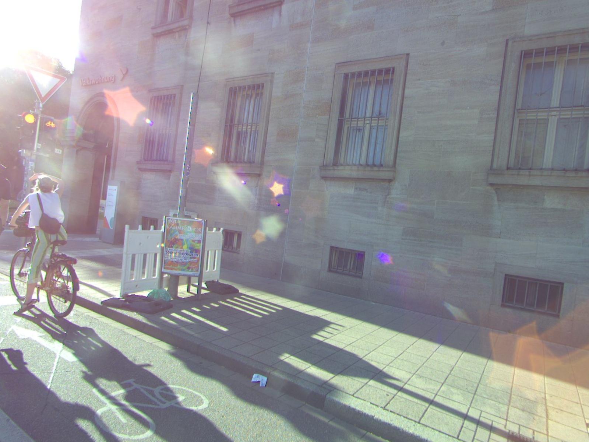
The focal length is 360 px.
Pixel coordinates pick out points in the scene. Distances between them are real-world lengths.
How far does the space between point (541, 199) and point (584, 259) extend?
106cm

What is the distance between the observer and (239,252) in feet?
30.3

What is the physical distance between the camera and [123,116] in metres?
12.5

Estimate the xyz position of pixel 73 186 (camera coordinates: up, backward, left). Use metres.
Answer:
(1.22, -14.13, 8.27)

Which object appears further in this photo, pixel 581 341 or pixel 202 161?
pixel 202 161

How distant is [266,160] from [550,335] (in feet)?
21.7

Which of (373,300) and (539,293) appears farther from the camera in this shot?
(373,300)

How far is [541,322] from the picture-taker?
18.0 feet

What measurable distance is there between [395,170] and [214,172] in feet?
16.2

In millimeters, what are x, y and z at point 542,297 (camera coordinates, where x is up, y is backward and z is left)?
(-1198, -5653, -4016)

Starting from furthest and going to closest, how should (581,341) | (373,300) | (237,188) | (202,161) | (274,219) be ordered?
1. (202,161)
2. (237,188)
3. (274,219)
4. (373,300)
5. (581,341)

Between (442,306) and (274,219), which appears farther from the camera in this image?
(274,219)

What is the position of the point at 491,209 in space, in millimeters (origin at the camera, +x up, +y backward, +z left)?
(191, -6053, -3386)

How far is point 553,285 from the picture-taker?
5512 mm

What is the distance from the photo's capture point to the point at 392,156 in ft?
23.1

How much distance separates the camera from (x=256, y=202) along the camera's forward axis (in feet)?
29.4

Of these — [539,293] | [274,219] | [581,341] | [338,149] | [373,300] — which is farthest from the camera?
[274,219]

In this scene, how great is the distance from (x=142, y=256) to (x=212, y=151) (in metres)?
4.96

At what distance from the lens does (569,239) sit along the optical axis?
541 cm

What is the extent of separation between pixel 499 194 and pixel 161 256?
223 inches

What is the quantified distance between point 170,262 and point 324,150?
157 inches

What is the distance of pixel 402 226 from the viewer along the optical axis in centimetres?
688

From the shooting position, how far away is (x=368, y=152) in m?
7.38
